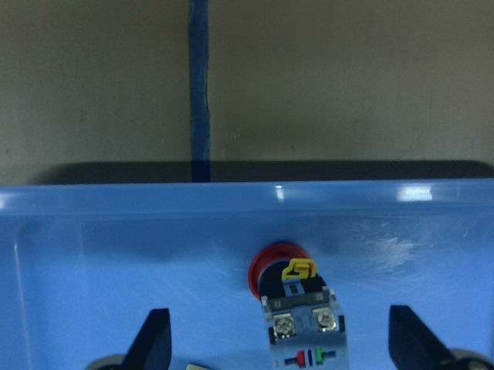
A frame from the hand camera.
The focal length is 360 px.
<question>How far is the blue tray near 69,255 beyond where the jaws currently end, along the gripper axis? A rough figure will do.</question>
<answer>around 37 mm</answer>
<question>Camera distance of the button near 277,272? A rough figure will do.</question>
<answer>around 167 mm</answer>
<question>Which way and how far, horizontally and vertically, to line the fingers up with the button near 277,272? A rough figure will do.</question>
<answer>right: 1 mm, up: 17 mm</answer>
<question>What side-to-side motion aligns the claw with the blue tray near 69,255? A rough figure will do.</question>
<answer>left: 111 mm</answer>
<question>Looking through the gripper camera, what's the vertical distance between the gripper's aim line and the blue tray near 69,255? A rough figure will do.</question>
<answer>up: 16 mm</answer>
